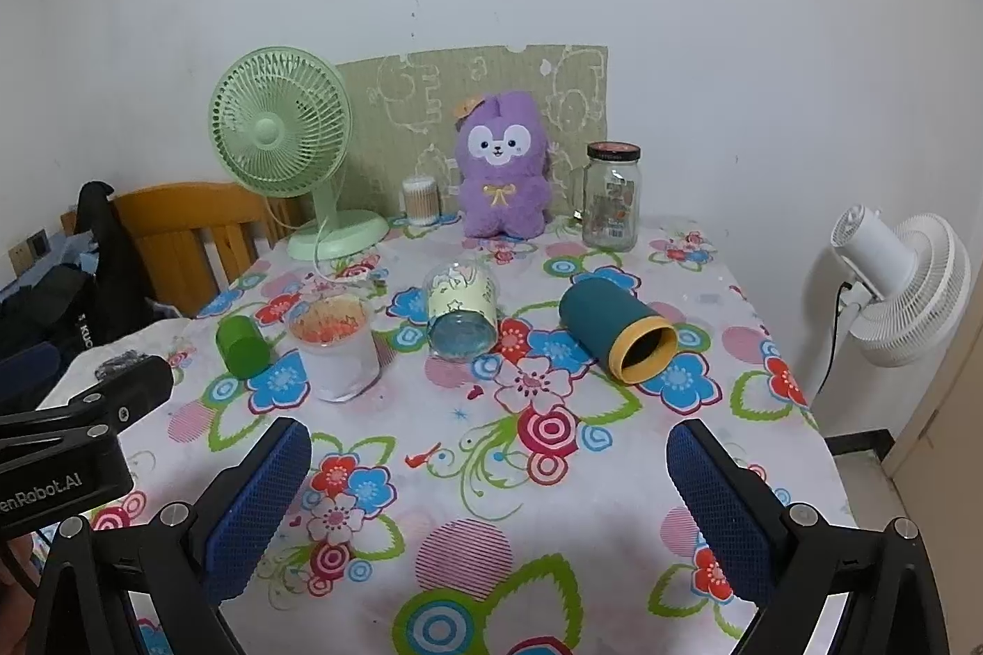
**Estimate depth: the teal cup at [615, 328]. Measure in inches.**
Approximately 13.3 inches.

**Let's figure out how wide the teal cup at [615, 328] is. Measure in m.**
0.065 meters

